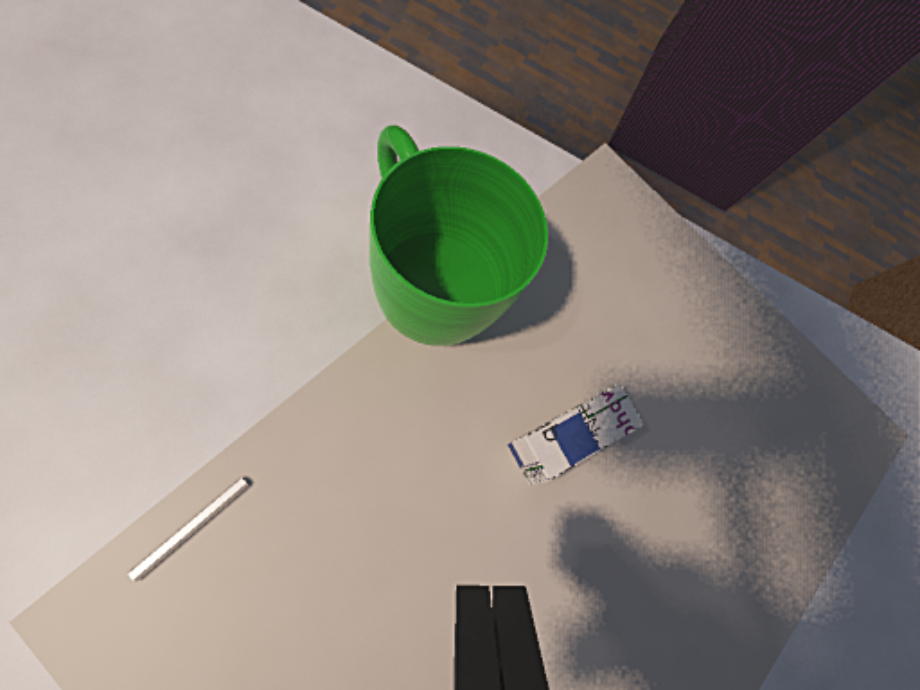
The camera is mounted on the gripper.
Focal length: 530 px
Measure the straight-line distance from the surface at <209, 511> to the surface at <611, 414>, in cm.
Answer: 18.3 centimetres
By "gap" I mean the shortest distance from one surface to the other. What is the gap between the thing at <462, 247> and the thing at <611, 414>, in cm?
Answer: 5.3 centimetres
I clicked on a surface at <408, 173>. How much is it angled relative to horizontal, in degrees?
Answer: 89 deg
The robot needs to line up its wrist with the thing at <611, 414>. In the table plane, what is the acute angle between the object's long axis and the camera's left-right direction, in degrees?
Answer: 29 deg
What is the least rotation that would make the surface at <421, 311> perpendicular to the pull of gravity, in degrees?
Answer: 89 deg
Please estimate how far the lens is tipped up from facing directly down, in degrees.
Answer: 21 deg
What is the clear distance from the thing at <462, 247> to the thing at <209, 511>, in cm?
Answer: 9.7 centimetres
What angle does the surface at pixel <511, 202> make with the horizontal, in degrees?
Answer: 89 deg
